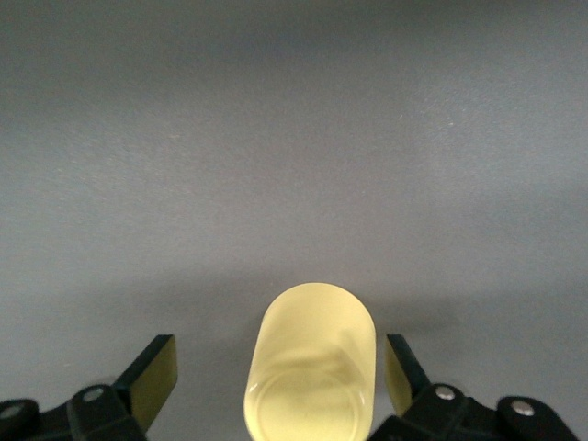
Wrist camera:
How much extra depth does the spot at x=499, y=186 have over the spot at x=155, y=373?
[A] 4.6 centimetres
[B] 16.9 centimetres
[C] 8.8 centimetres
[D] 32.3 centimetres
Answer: [C]
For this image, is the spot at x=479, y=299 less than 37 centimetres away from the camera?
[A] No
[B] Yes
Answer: [B]
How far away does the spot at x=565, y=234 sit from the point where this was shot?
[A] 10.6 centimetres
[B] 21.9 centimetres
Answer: [B]
